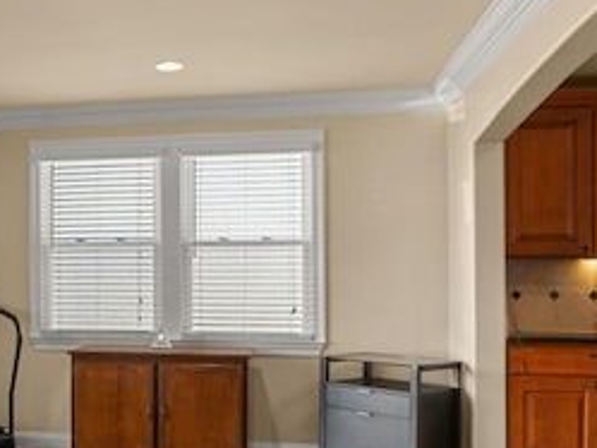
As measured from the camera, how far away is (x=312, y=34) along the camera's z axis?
13.8ft

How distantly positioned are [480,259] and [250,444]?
2.04m

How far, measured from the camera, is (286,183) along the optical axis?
561cm

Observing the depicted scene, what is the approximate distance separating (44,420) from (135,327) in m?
1.06

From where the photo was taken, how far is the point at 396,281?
18.3ft

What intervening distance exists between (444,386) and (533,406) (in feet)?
1.68

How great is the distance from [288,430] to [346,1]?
10.1 feet

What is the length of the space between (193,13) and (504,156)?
234cm

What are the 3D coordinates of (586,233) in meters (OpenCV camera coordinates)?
(1.73, 0.09, 5.21)

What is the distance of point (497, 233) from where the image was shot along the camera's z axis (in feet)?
16.1

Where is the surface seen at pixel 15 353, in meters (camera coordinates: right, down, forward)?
(-2.21, 1.01, 5.40)

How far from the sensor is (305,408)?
545cm

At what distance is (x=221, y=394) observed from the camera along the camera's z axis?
4.96m

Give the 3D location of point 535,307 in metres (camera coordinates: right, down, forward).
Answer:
(1.56, 0.60, 5.55)

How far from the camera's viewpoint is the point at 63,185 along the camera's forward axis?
5572mm

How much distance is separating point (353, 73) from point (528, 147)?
3.94ft

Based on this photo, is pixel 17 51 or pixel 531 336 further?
pixel 531 336

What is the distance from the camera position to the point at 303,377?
17.9ft

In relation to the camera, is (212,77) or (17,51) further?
(212,77)

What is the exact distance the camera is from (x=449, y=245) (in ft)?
18.2

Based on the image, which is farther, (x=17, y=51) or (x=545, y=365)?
(x=545, y=365)
